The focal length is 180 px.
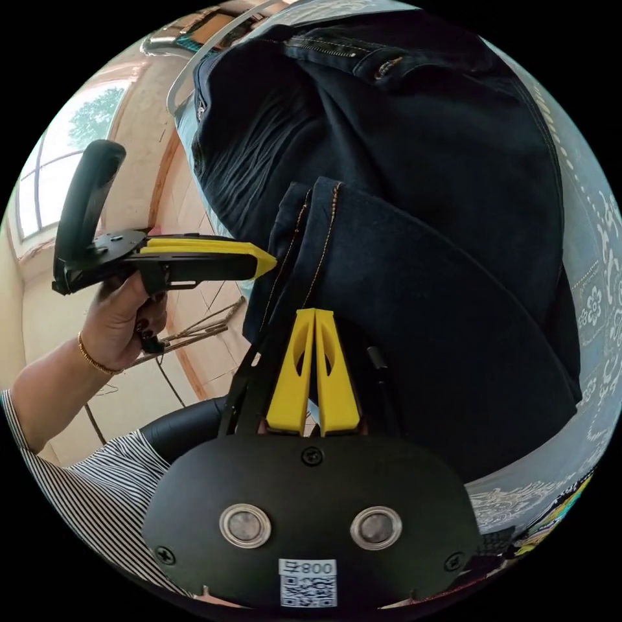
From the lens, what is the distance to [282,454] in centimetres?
4.5

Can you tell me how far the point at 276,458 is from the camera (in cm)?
4.4

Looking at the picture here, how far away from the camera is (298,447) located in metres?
0.047

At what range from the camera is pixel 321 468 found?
0.042 metres

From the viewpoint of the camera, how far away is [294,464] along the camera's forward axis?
4.3cm
